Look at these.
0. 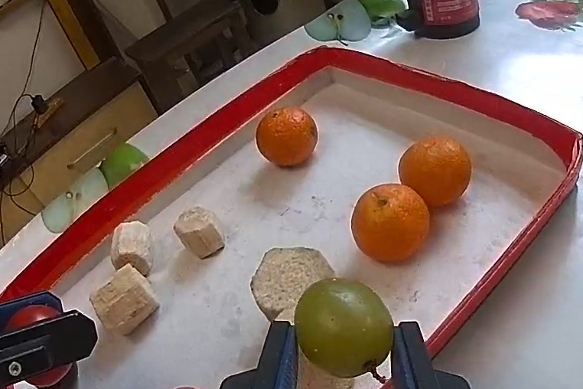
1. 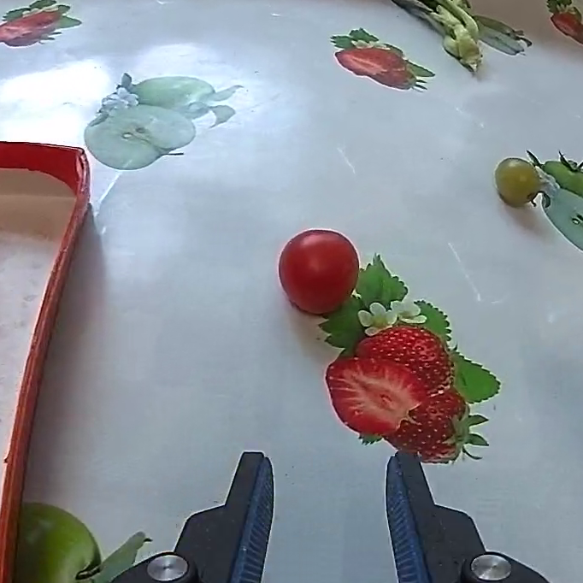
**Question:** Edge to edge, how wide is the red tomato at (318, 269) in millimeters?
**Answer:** 32

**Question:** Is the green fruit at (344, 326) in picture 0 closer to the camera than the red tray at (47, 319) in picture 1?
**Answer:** Yes

